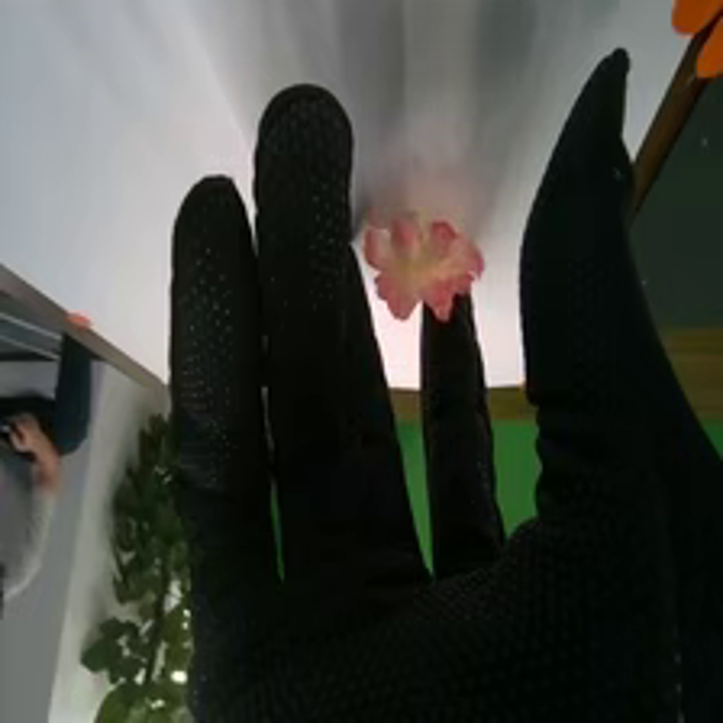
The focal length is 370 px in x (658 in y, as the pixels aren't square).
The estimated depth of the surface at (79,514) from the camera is 2316 millimeters.
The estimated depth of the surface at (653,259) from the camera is 162 millimeters.
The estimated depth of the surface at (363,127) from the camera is 124 millimeters.
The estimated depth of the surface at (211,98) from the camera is 118 millimeters.
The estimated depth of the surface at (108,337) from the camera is 249 millimeters.
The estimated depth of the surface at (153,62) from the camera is 111 millimeters.
